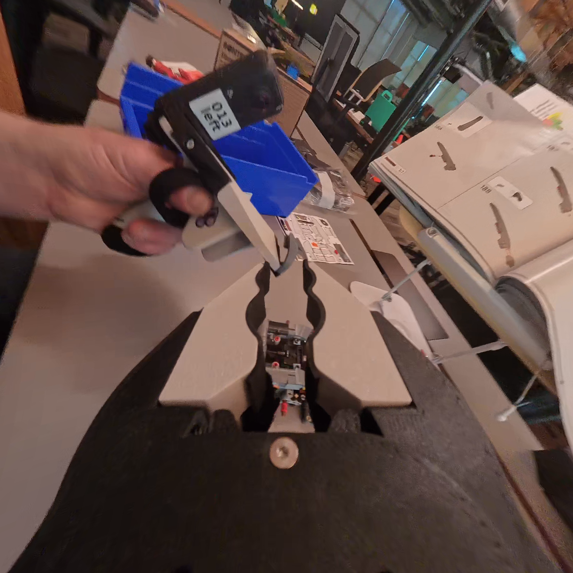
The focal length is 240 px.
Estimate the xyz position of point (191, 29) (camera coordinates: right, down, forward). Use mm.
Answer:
(-430, -1156, 1084)

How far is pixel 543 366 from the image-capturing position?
0.885 ft

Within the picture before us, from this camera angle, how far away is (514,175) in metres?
0.313

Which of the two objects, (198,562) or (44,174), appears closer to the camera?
(198,562)

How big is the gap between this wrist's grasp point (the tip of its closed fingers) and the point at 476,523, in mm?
128

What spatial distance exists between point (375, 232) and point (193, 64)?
32.92 inches

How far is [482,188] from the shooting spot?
31.9cm

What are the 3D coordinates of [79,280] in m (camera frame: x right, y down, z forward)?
(-0.216, -0.006, 0.251)

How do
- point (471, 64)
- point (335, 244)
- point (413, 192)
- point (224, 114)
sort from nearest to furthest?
point (224, 114), point (413, 192), point (335, 244), point (471, 64)

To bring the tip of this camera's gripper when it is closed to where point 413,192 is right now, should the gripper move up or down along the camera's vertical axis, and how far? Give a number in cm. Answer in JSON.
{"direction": "up", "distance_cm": 12.1}

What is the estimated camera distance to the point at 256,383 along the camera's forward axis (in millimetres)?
72

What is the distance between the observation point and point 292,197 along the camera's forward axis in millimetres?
467

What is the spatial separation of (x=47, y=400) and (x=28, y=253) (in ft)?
0.854

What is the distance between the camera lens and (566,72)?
14.105 ft

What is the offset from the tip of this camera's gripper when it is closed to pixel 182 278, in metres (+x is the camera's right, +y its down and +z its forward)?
(-0.135, 0.005, 0.158)

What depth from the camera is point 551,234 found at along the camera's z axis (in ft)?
0.951

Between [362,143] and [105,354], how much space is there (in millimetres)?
2805

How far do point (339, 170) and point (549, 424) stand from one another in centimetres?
184.1

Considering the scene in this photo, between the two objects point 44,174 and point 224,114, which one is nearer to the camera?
point 44,174

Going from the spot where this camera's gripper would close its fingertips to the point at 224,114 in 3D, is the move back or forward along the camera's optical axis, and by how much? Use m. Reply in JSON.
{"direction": "forward", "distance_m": 0.063}

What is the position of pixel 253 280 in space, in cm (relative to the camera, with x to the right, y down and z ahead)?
(-1.5, -0.3, 11.2)

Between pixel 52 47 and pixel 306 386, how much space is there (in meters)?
1.312

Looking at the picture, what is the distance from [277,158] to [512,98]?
1.306ft

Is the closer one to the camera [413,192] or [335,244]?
[413,192]

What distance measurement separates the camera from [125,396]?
6.4cm

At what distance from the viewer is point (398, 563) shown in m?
0.037

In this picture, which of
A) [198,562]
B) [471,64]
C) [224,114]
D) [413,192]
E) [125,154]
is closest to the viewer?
[198,562]
